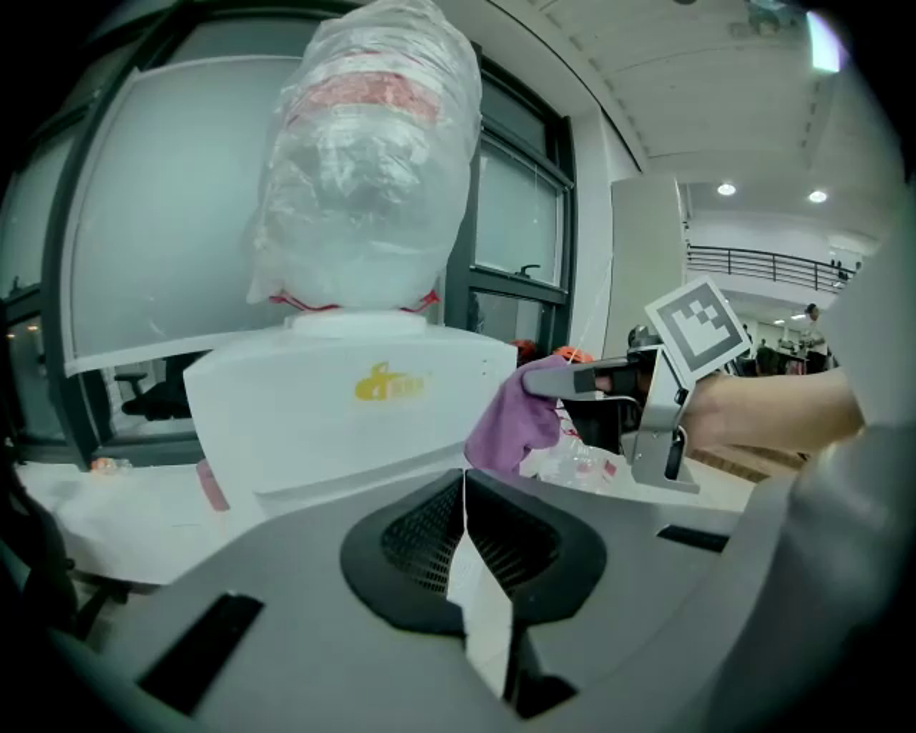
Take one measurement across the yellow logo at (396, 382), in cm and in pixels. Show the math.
Actual size ≈ 4.9 cm
Opposite edges: (358, 382), (422, 382)
Size in the image = 422 - 358 = 64 px
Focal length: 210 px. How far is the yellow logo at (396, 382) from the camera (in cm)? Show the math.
Depth = focal length · actual size / size in the image = 210 · 4.9 / 64 = 16.1 cm
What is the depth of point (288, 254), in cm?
13.7
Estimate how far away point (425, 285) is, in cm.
24.4
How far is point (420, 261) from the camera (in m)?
0.20
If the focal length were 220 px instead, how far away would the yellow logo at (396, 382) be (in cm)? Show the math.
Depth = focal length · actual size / size in the image = 220 · 4.9 / 64 = 16.8 cm
